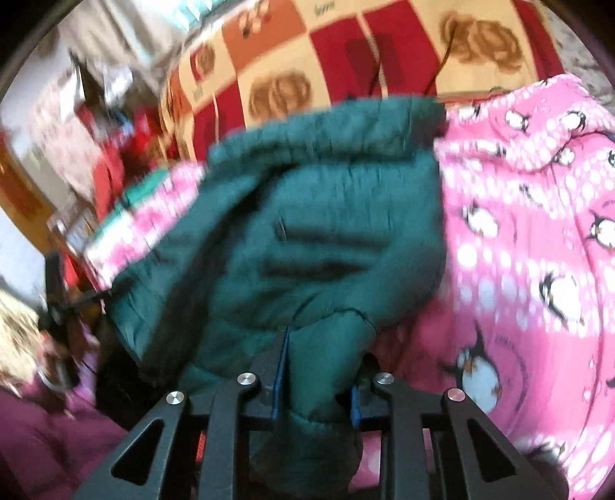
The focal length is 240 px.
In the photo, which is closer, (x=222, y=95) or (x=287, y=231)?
(x=287, y=231)

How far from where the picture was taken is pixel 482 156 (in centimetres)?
24.5

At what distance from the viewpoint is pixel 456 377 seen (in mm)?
125

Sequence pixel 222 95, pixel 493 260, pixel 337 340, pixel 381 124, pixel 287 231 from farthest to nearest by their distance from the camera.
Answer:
pixel 222 95 > pixel 381 124 > pixel 287 231 > pixel 493 260 > pixel 337 340

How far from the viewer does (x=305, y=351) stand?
0.316 ft

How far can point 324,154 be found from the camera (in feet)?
0.989

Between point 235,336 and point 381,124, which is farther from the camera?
point 381,124

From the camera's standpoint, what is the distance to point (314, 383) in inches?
3.17

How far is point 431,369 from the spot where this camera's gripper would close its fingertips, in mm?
86

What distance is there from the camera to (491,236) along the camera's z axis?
0.545 feet

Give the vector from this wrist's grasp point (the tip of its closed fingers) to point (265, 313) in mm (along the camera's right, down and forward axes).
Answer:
(-37, -4, 55)

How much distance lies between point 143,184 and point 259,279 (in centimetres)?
77.8

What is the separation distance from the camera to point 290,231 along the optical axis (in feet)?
0.751

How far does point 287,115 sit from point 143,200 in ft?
1.777

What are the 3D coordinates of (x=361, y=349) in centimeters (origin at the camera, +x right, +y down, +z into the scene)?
(2.0, 3.0, 8.8)

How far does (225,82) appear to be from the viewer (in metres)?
0.525

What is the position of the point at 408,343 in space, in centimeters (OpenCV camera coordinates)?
(6.9, 4.9, 15.1)

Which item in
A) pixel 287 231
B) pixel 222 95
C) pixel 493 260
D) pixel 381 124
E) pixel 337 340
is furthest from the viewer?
pixel 222 95

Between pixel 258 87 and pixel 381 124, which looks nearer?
pixel 381 124

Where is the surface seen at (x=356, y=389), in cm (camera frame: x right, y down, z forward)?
(1.7, 4.2, 7.6)

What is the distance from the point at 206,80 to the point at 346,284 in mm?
829

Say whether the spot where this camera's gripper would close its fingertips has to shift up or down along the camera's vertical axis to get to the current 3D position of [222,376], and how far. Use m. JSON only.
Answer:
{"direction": "down", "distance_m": 0.050}

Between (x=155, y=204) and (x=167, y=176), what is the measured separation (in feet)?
0.418

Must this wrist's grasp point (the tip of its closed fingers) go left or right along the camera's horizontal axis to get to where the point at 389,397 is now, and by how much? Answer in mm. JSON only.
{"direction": "right", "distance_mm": 26}

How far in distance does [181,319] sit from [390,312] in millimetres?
215

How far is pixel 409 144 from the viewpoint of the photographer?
0.797 feet

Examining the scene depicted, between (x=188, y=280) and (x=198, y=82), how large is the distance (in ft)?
2.524
